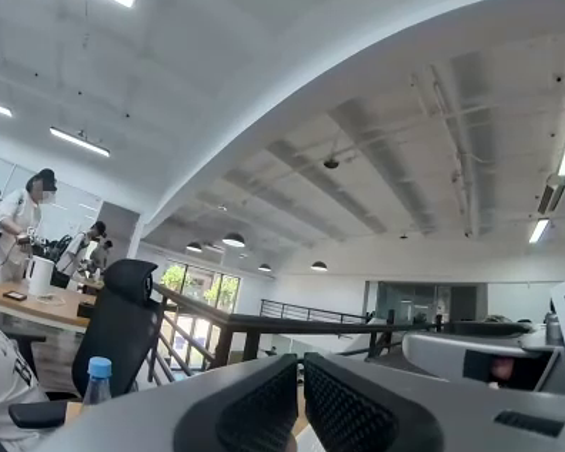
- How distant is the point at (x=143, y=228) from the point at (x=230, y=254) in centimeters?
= 295
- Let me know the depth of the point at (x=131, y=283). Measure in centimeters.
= 74
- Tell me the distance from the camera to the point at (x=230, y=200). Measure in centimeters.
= 610
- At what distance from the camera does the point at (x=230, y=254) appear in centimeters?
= 715
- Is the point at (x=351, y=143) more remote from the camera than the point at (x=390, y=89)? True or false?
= true
